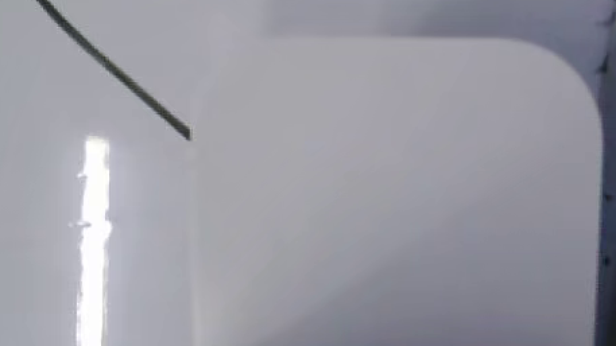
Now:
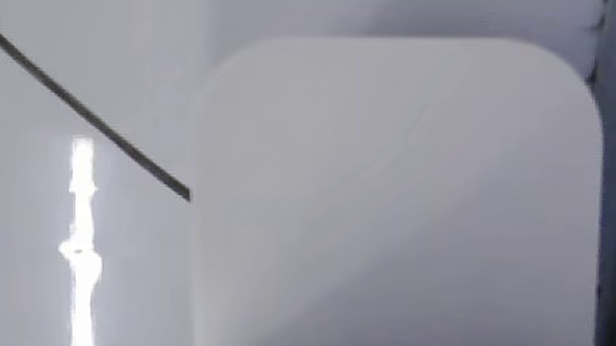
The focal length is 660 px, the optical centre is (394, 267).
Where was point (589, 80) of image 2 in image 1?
[600, 70]
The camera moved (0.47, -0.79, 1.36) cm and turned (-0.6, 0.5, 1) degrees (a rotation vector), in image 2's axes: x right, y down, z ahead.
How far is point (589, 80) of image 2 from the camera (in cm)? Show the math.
Same point in image 1: (600, 70)
Lens distortion: small
With the camera's turn undone = (600, 70) rotated by (0.6, -0.5, -1) degrees = (591, 59)
Shift in y = 59 - 80 = -21 px
Pixels from centre = 59 - 267 = -208 px
Depth = (focal length × move down - pixels from centre × move ahead) / shift = (660 × (-0.79) - (-208) × 1.36) / (-21) = (-521.4 - (-282.88)) / (-21) = -238.52 / (-21) = 11.4 cm
